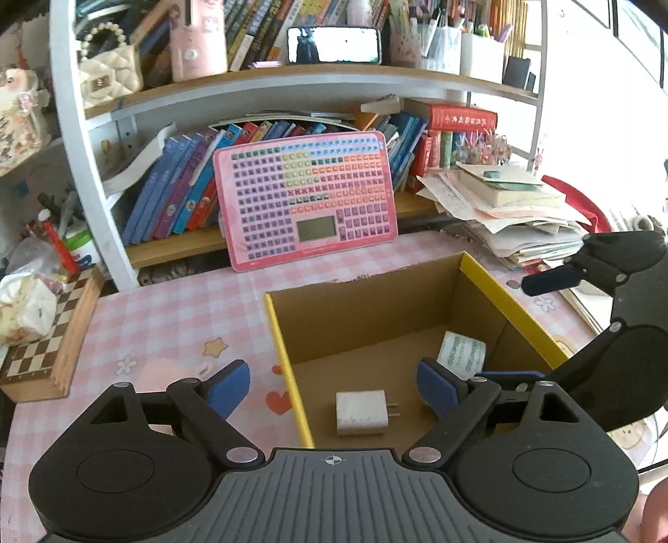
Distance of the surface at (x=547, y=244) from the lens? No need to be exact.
Approximately 50 cm.
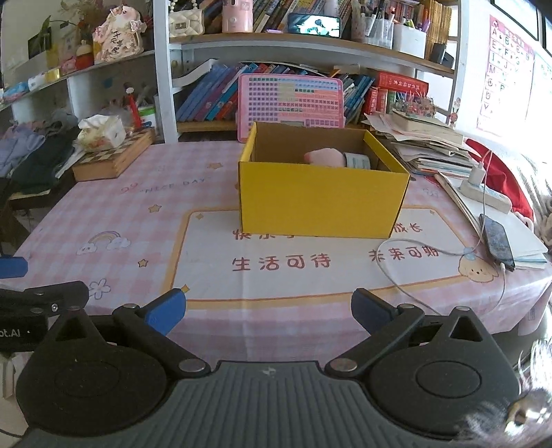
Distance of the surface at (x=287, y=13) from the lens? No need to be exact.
Approximately 58 cm.
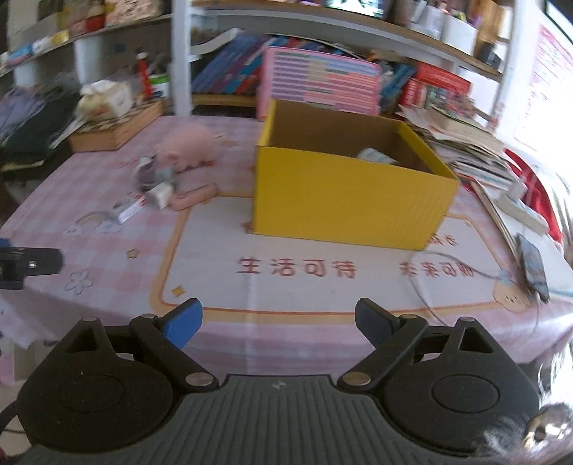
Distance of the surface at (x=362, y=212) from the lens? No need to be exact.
Approximately 30 cm.
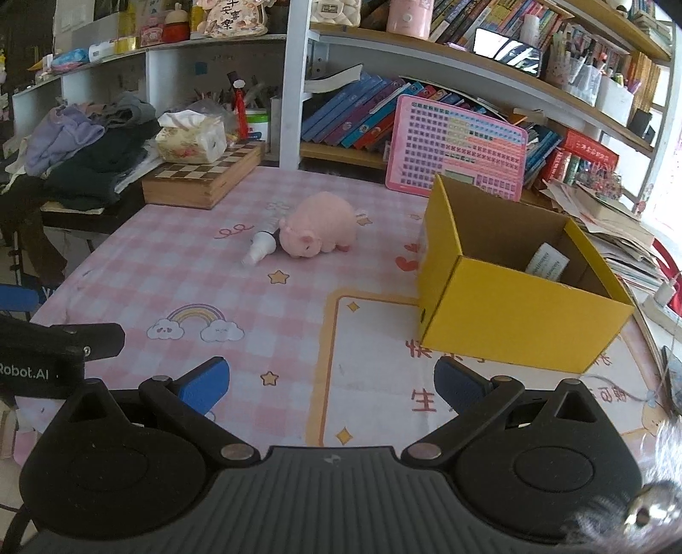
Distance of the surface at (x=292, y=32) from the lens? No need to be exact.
Approximately 48 cm.
